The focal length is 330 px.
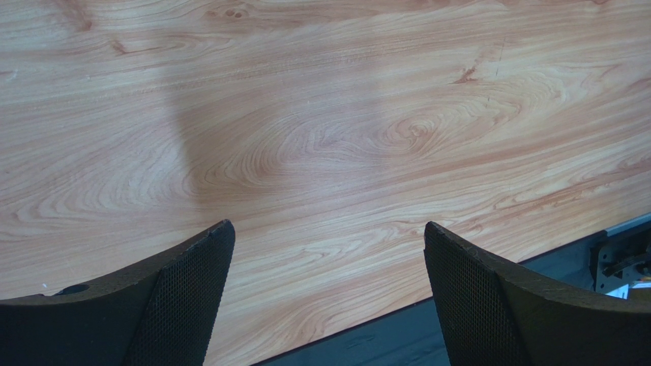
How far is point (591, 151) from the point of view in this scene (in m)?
0.351

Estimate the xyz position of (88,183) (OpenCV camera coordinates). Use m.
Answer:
(-0.156, -0.002, 0.211)

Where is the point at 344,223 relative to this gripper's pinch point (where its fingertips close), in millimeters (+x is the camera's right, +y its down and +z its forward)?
(13, 13, 128)

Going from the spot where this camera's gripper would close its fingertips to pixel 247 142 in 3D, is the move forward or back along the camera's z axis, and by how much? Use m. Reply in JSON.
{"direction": "forward", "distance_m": 0.088}

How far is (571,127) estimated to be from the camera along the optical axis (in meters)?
0.334

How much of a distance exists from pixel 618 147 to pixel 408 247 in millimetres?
274

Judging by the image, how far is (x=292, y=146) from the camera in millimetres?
248

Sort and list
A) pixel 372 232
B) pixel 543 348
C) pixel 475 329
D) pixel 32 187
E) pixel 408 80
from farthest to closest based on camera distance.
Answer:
pixel 372 232
pixel 408 80
pixel 32 187
pixel 475 329
pixel 543 348

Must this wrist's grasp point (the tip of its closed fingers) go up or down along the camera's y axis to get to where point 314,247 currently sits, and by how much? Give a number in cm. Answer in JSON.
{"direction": "down", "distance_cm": 3.2}

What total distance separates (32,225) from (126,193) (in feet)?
0.189

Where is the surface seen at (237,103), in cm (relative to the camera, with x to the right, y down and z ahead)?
(-6.5, -5.8, 22.9)

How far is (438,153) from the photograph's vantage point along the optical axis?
29.0cm

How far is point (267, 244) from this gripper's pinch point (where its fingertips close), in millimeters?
124

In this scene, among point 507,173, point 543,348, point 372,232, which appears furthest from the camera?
point 507,173

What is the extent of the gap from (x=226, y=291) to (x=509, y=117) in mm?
293

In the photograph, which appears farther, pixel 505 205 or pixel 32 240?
pixel 505 205

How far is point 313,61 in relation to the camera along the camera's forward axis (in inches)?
9.40

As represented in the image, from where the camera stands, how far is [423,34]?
0.855 ft

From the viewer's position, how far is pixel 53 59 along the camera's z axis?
7.54 inches

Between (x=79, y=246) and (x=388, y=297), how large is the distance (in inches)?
9.81

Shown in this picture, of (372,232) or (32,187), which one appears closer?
(32,187)

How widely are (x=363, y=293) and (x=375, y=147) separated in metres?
0.133

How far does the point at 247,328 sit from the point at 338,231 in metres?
0.109

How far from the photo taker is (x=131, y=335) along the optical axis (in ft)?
0.238

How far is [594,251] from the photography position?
1.259ft

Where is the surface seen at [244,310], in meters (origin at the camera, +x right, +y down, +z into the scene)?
(-0.069, 0.101, 0.267)

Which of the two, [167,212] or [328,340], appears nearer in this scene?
[167,212]
